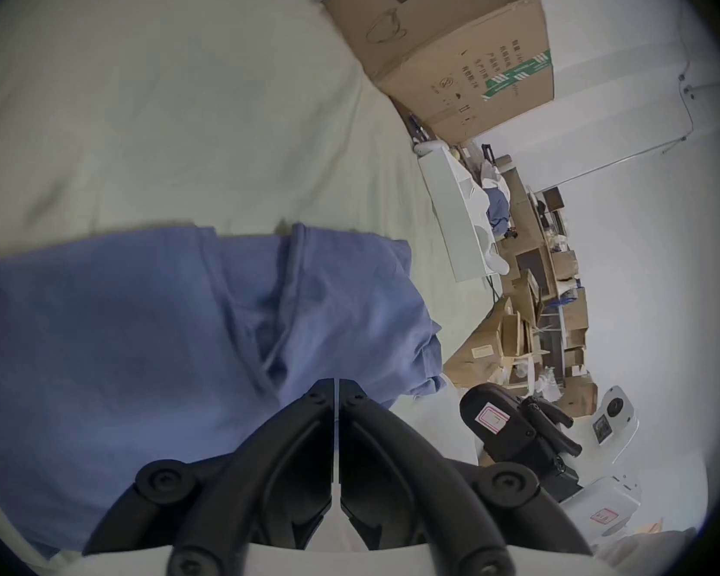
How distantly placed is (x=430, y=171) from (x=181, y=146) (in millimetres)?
464

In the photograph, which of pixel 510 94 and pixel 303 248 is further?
pixel 510 94

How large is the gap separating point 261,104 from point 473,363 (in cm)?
120.7

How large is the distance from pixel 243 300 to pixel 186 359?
0.173ft

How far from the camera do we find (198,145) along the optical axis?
0.144 metres

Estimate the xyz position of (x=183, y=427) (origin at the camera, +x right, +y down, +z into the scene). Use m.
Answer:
(-0.097, 0.081, 0.100)

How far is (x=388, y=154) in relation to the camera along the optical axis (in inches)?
14.82

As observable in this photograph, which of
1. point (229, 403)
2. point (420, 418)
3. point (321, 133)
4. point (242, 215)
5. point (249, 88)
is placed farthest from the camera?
point (420, 418)

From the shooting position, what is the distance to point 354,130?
314mm

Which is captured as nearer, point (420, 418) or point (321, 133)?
point (321, 133)

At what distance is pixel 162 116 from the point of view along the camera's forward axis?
119 millimetres

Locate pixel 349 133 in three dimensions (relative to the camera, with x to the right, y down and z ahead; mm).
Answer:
(-12, -216, 302)

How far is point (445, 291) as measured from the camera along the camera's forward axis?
41.0 centimetres

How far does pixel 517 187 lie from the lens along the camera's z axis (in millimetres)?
1237

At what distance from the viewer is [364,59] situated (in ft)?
1.475

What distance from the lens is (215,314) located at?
12.8cm

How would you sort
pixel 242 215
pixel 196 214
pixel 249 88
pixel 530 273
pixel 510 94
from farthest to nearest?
pixel 530 273 > pixel 510 94 > pixel 249 88 > pixel 242 215 > pixel 196 214

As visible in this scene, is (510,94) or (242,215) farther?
(510,94)

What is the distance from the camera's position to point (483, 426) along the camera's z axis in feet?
0.475

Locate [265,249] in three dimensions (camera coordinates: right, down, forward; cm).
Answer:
(-6.8, -2.8, 16.8)

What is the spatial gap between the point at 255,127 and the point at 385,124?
318 mm

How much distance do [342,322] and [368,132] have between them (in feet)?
1.050

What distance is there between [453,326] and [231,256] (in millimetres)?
373
